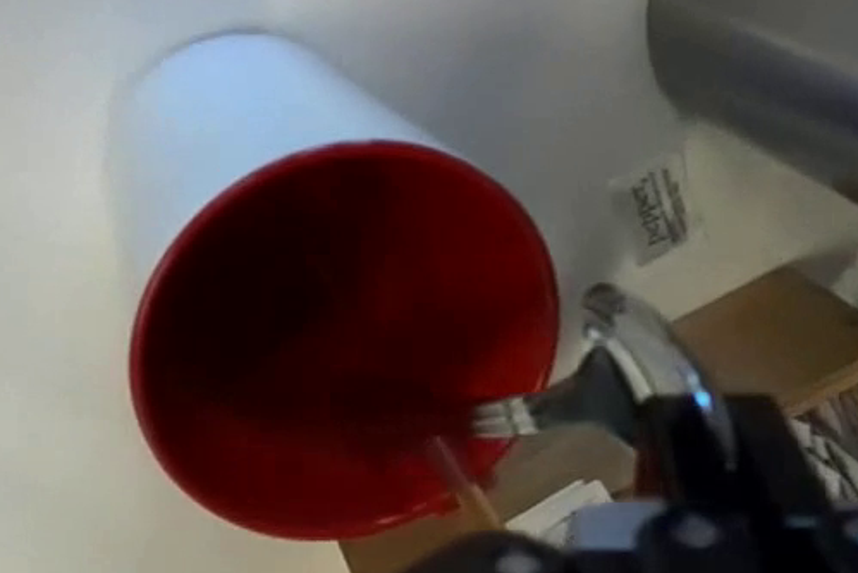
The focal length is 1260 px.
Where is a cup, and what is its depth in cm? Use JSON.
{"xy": [334, 253], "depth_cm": 31.0}
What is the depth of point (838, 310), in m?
0.395
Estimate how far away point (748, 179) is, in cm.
40.5
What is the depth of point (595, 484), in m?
0.353
